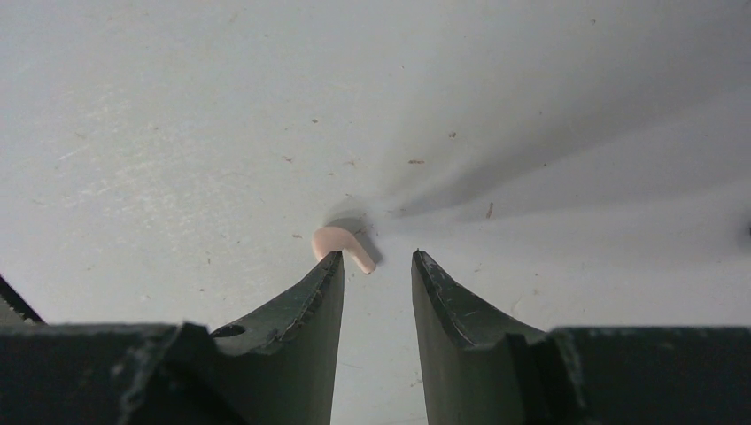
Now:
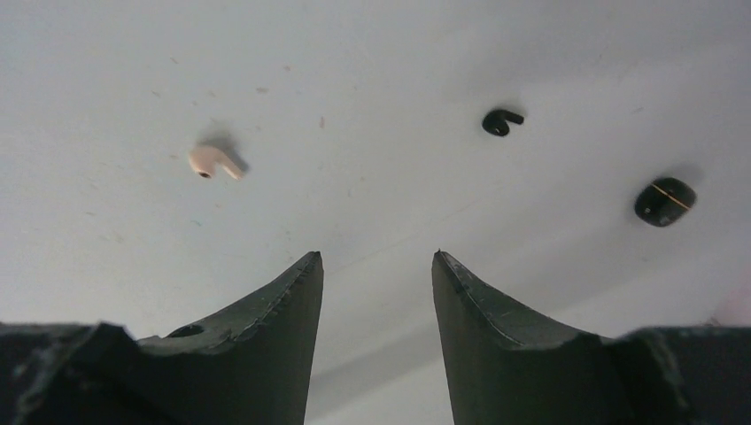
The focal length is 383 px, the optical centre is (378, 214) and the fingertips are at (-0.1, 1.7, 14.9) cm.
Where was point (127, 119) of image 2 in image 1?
[250, 187]
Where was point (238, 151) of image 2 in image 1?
[373, 238]
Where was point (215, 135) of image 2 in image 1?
[347, 215]
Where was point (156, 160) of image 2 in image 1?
[278, 238]
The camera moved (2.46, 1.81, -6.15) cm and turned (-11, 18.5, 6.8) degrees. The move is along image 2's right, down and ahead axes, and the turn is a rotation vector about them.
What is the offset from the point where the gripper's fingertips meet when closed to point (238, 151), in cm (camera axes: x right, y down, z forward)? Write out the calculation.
Match in image 1: (373, 238)
Lens distortion: small
Corrected for the turn = (373, 238) rotated by (11, -18.5, -6.8) degrees = (242, 171)
Disparity in y = 171 - 151 = 20 px
Pixels from centre = 171 - 214 = -43 px
Depth = (focal length * move down - pixels from centre * move ahead) / disparity = (383 * 1.81 - (-43) * (-6.15)) / 20 = (693.23 - 264.45) / 20 = 428.78 / 20 = 21.4 cm
Right of the camera = (x - centre x) * depth / focal length = (238 - 378) * 21.4 / 383 = -7.8 cm
Down from the camera = (y - centre y) * depth / focal length = (151 - 214) * 21.4 / 383 = -3.5 cm
From the fingertips = (right, down, depth) - fingertips = (-7.8, -3.5, 21.4) - (-0.1, 1.7, 14.9) = (-7.7, -5.2, 6.5) cm
Between the fingers? no
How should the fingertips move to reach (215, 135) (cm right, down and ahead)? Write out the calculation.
Match in image 1: (347, 215)
Lens distortion: small
Corrected for the turn = (347, 215) rotated by (11, -18.5, -6.8) degrees = (208, 149)
Disparity in y = 149 - 135 = 14 px
Pixels from centre = 149 - 214 = -65 px
Depth = (focal length * move down - pixels from centre * move ahead) / disparity = (383 * 1.81 - (-65) * (-6.15)) / 14 = (693.23 - 399.75) / 14 = 293.48 / 14 = 21.0 cm
Right of the camera = (x - centre x) * depth / focal length = (215 - 378) * 21.0 / 383 = -8.9 cm
Down from the camera = (y - centre y) * depth / focal length = (135 - 214) * 21.0 / 383 = -4.3 cm
From the fingertips = (right, down, depth) - fingertips = (-8.9, -4.3, 21.0) - (-0.1, 1.7, 14.9) = (-8.8, -6.0, 6.1) cm
Between the fingers? no
